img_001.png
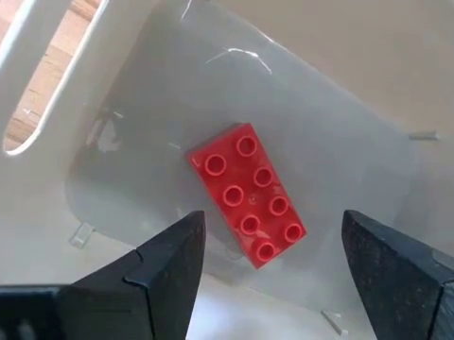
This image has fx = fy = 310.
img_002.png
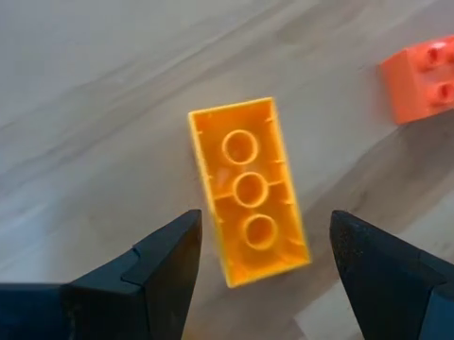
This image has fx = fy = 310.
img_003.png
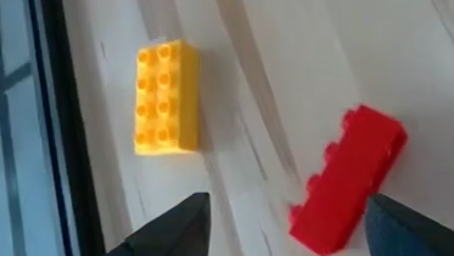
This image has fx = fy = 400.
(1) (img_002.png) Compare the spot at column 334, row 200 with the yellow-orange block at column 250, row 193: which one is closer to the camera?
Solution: The yellow-orange block at column 250, row 193.
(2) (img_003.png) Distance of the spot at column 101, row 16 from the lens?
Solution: 29.9 cm.
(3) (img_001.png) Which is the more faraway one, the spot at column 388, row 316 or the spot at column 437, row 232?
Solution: The spot at column 437, row 232.
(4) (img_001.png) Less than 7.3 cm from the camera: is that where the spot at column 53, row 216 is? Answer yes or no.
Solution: No.
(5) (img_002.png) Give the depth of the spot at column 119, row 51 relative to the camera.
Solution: 12.7 cm.
